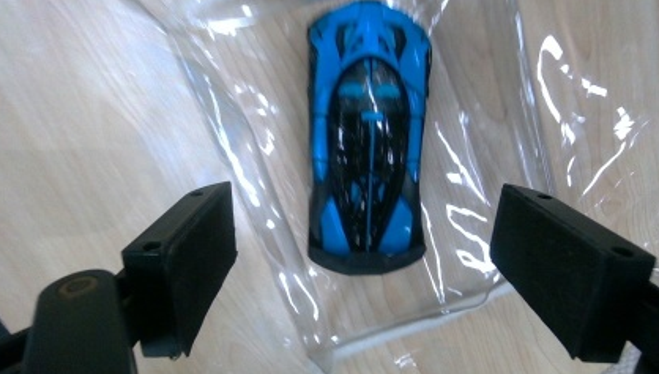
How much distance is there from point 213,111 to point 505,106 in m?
0.183

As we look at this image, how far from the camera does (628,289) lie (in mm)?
63

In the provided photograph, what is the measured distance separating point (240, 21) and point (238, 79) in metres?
0.032

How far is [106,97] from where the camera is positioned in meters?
0.197

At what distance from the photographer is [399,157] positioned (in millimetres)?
192

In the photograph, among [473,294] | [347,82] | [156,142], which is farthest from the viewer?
[473,294]

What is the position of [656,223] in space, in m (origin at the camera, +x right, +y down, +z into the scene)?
(0.238, 0.026, 0.249)

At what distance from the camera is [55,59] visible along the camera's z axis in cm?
19.0

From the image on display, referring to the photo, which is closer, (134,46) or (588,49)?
(134,46)

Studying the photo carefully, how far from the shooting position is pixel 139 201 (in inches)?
8.34

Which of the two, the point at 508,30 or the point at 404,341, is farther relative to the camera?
the point at 404,341

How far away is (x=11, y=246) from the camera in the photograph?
0.211 metres

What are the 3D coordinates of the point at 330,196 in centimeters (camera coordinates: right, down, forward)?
(0.0, 0.5, 19.5)

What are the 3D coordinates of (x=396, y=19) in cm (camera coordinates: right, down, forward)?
(3.6, -9.1, 18.5)

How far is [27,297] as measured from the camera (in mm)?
219

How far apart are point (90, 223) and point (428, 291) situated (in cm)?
22.8

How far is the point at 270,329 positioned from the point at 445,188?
0.507 ft

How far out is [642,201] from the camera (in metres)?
0.244

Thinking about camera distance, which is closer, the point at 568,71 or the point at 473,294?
the point at 568,71

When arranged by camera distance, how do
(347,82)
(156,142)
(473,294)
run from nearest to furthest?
1. (347,82)
2. (156,142)
3. (473,294)

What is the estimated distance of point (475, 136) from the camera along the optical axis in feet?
0.729

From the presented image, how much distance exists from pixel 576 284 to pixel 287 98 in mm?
173

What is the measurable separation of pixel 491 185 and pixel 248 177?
161mm
